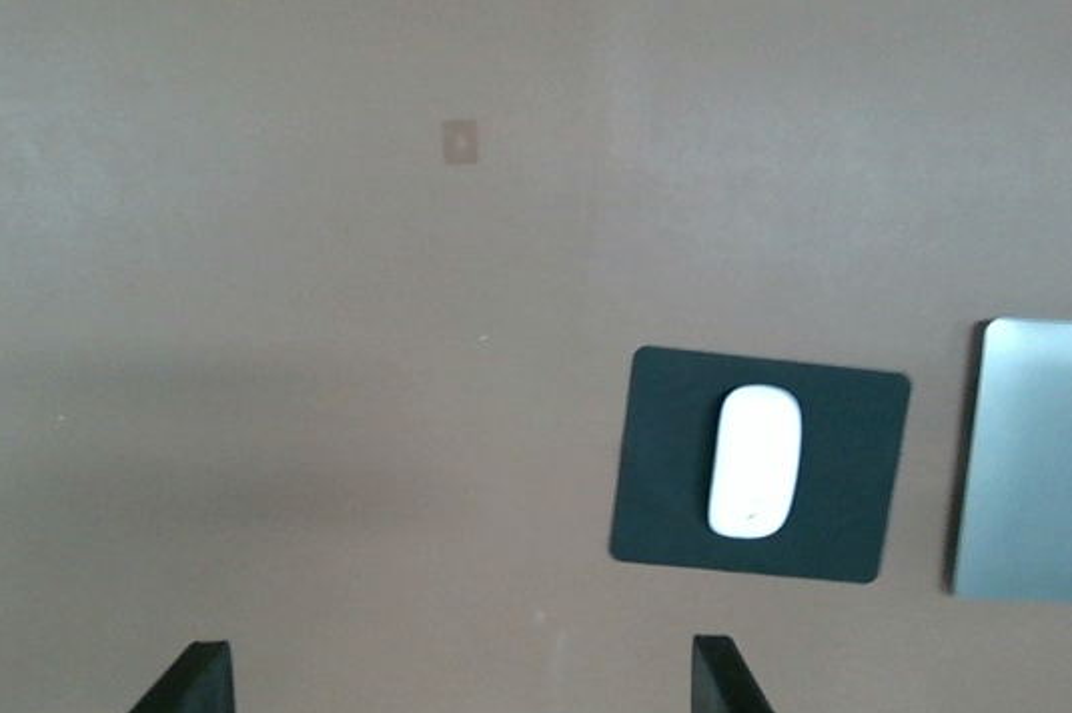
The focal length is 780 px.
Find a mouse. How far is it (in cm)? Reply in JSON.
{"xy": [760, 415], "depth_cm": 55.1}
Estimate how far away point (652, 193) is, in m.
0.54
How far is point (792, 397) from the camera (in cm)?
56.6
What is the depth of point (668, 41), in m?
0.53
